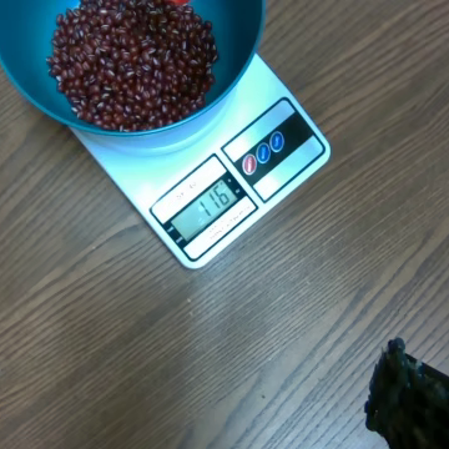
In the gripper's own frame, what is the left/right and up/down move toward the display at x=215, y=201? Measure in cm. It's 2.2 cm right and 5.0 cm down.
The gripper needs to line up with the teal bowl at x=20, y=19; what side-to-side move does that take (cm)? Close to 10.8 cm left.
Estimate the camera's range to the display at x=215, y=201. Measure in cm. Its depth is about 31.7 cm.
